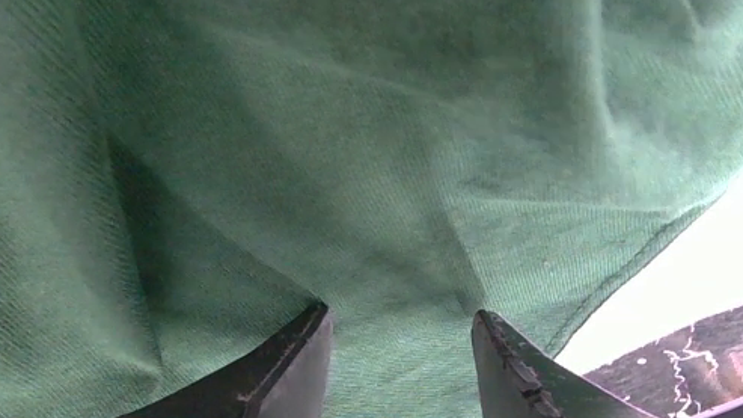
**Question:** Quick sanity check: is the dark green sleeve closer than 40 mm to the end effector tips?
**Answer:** no

